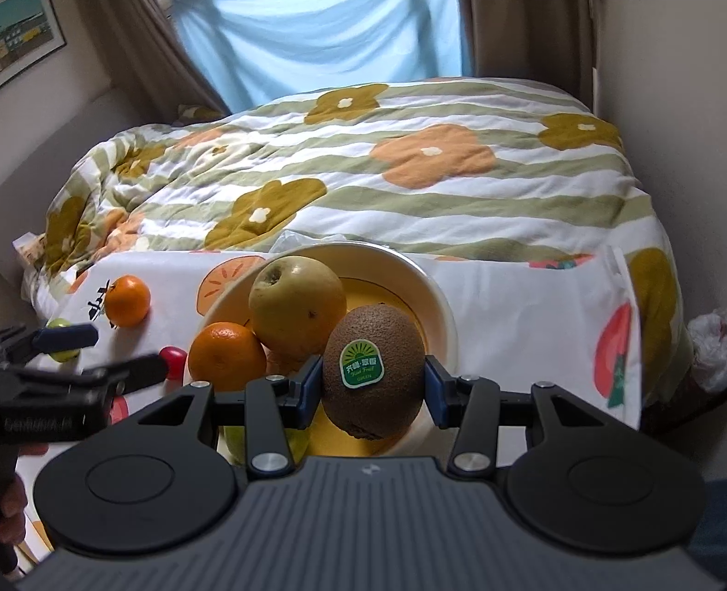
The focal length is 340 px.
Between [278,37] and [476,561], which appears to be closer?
[476,561]

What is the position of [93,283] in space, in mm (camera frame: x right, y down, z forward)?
(-427, -15, 419)

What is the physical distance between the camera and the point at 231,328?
0.232 metres

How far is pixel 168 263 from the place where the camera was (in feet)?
1.288

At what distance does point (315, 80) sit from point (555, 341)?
5.102 ft

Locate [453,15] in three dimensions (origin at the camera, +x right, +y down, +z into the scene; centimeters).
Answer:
(36.0, -112.4, 101.0)

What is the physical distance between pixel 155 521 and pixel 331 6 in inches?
63.28

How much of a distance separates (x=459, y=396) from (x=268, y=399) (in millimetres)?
57

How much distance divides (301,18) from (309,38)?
106 mm

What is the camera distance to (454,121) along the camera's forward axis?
79.9cm

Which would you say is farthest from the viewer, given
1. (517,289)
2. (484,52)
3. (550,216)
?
(484,52)

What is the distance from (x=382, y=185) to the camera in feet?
2.246

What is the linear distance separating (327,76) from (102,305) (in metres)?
1.391

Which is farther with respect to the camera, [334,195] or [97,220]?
[97,220]

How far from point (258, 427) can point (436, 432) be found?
0.500ft

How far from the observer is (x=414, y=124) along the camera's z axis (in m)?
0.828

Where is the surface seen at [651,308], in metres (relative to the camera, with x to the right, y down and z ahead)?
(0.419, 0.025, 0.372)

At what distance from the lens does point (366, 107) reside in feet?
3.128

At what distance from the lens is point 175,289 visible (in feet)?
1.165

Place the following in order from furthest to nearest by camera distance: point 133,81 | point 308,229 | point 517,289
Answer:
1. point 133,81
2. point 308,229
3. point 517,289

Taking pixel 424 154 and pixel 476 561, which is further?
pixel 424 154

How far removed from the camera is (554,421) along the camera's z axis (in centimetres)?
6.8

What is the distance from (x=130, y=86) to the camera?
4.094 ft
